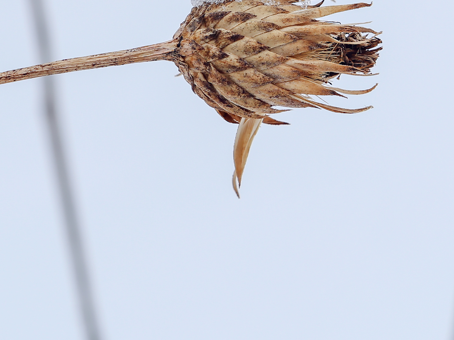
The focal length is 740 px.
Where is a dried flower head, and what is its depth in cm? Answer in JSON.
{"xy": [269, 58], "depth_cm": 9.2}
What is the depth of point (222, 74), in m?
0.09
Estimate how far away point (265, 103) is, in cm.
9.3
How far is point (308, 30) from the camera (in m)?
0.09
